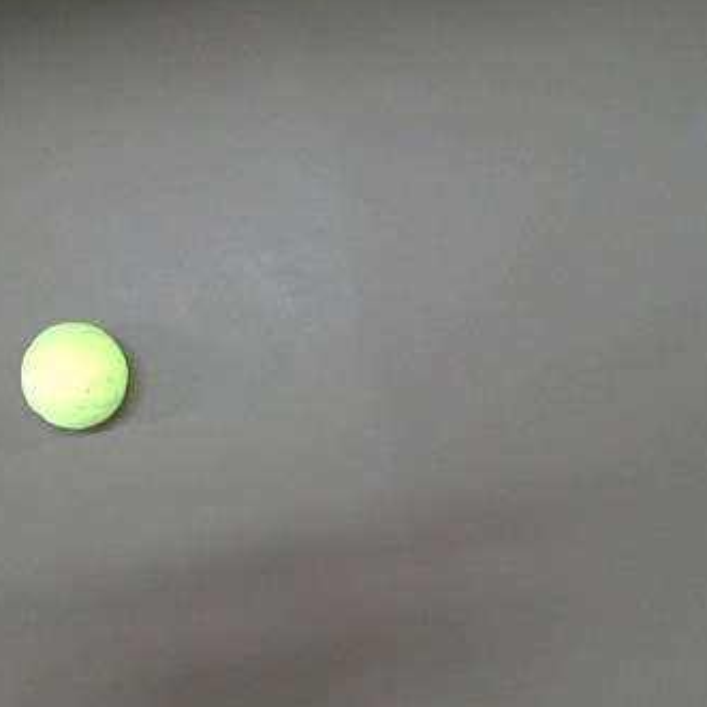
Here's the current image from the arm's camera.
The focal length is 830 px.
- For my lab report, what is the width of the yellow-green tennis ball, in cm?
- The yellow-green tennis ball measures 7 cm across.
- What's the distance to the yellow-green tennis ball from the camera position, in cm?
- The yellow-green tennis ball has a depth from the camera of 55 cm.
